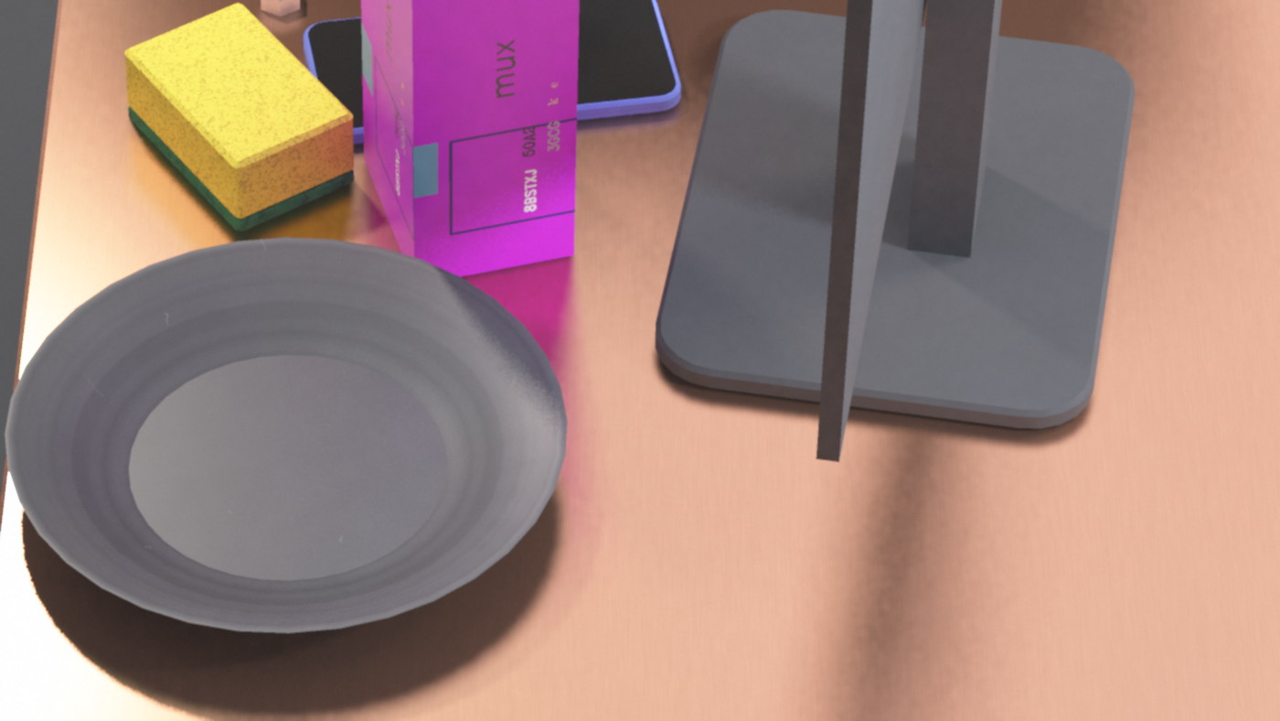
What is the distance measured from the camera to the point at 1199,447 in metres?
1.929

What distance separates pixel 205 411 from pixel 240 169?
4.28 inches

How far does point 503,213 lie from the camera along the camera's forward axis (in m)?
1.970

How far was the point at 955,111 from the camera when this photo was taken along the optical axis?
193.7 cm

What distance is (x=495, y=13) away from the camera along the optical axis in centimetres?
189.8

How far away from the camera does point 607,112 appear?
2054 millimetres

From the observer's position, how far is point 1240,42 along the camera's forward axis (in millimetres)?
2101

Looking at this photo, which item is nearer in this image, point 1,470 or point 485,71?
point 485,71

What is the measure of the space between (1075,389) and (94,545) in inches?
14.88

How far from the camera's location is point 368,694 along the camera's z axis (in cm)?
182.8

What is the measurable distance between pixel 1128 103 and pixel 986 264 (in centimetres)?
11.6

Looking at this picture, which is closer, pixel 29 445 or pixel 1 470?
pixel 29 445

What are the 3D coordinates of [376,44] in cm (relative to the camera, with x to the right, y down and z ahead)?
(-10.2, -12.2, 196.4)

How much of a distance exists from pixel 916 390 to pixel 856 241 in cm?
26.0

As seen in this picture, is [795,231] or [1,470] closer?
[795,231]

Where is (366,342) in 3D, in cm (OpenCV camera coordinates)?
(-10.5, -0.7, 194.8)

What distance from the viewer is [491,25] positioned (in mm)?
1902

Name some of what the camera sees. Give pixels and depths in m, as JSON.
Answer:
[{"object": "sponge", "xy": [240, 116], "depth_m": 1.998}, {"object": "plate", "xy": [286, 435], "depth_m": 1.916}]
